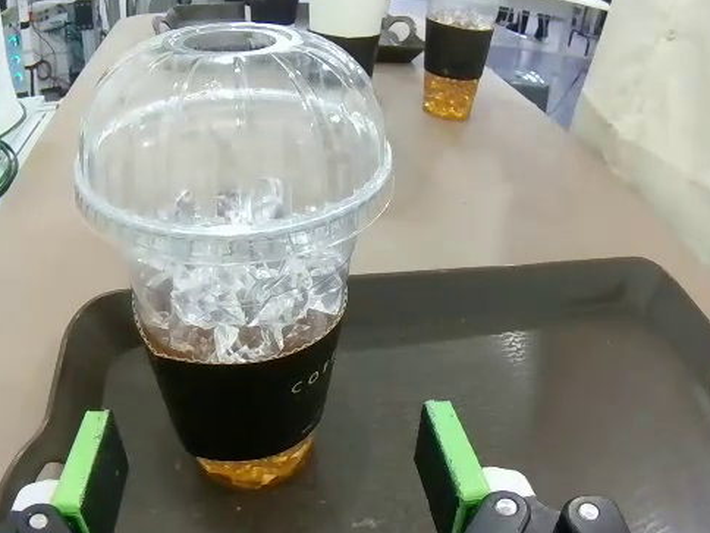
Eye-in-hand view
How far is the point at (543, 458) from me, looking through this camera?

Approximately 0.243 m.

Which is nearer in depth, the point at (255, 291) or the point at (495, 80)?

The point at (255, 291).

Which one is less deep in the scene, the point at (464, 40) or the point at (201, 532)?

The point at (201, 532).

Which one is farther, camera-wise: the point at (456, 338) or the point at (690, 175)?

The point at (690, 175).

distance from the point at (464, 40) to the point at (456, 338)?

Approximately 0.346 m.

